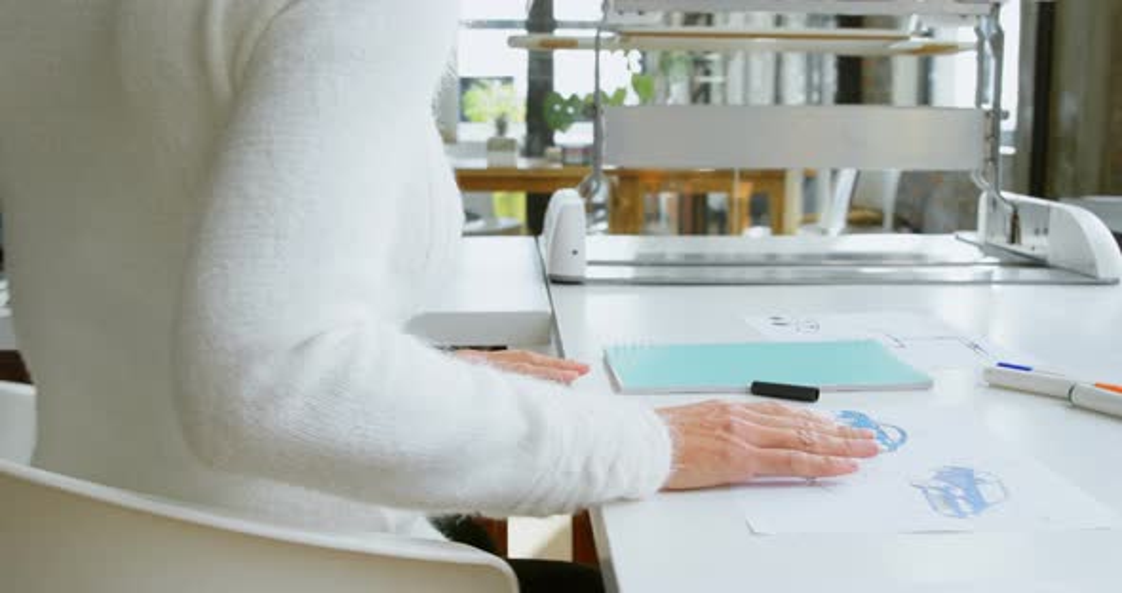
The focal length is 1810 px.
**Question:** What is the distance between the camera and the turquoise notebook near column 761, row 367?
A) 41.6 centimetres
B) 73.6 centimetres
C) 130.2 centimetres
**Answer:** C)

**Question:** Taking the spot at pixel column 75, row 386 as the reference, how far behind it is the spot at pixel column 818, row 390 in depth?
A) 26.5 centimetres
B) 9.4 centimetres
C) 13.3 centimetres
D) 18.8 centimetres
**Answer:** D)

**Question:** Say the depth of the spot at pixel column 599, row 497.
A) 228.6 centimetres
B) 152.1 centimetres
C) 101.2 centimetres
**Answer:** C)

**Question:** Report the point-to-point distance between the turquoise notebook near column 761, row 367 and the spot at pixel column 75, row 386.
A) 23.4 centimetres
B) 49.7 centimetres
C) 11.0 centimetres
**Answer:** B)

